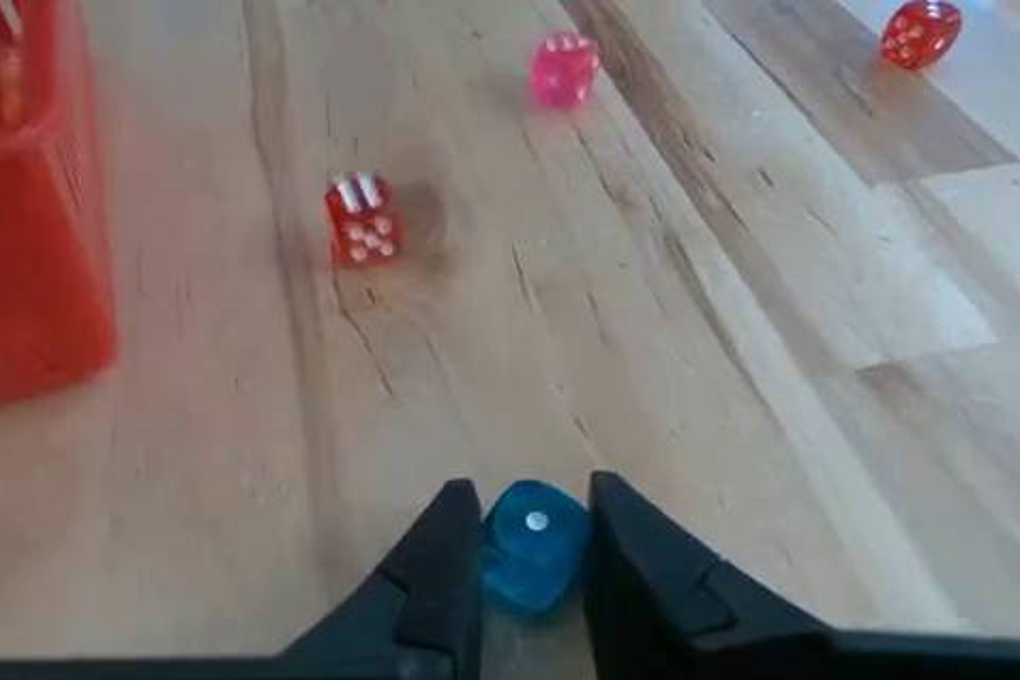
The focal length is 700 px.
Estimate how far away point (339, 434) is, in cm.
12.6
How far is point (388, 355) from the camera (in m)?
0.137
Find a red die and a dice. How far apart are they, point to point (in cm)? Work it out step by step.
Red die: at (922, 50), depth: about 19.4 cm
Dice: at (564, 56), depth: about 17.6 cm
Gap in the image plane: about 10.5 cm
Depth gap = 19.4 - 17.6 = 1.8 cm
Straight-line distance = sqrt(gap in the image plane^2 + depth gap^2) = sqrt(10.5^2 + 1.8^2) = 10.7 cm
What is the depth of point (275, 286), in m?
0.147
